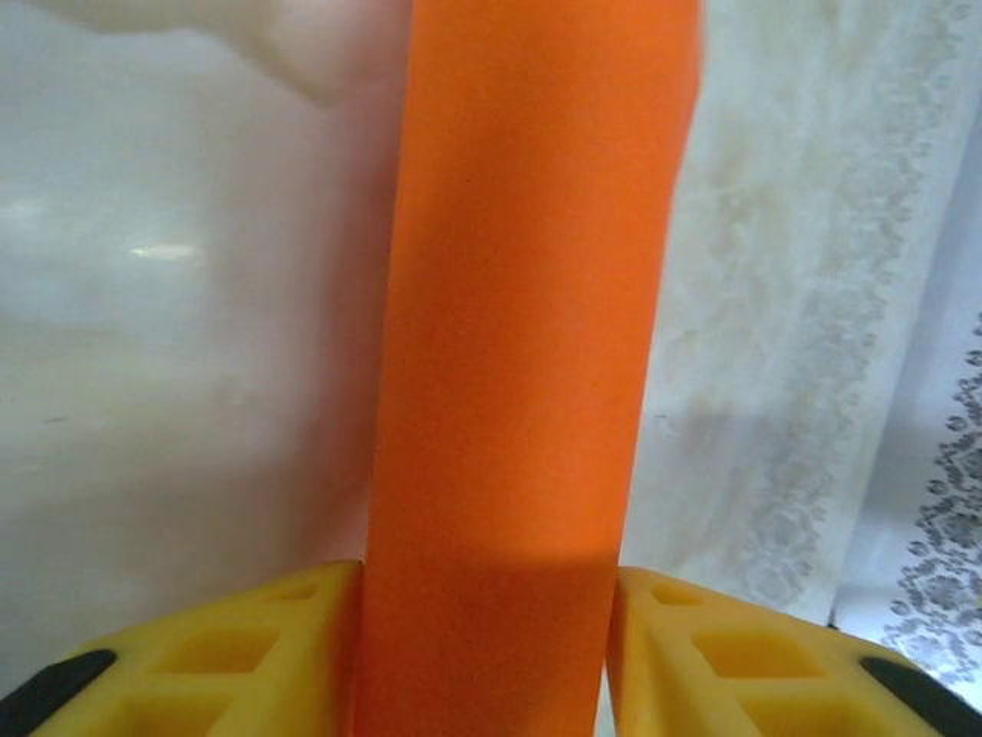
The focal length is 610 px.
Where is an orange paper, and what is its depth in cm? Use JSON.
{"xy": [522, 384], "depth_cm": 6.8}
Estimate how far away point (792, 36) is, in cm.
18.3
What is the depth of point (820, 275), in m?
0.265
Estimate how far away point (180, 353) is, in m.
0.073
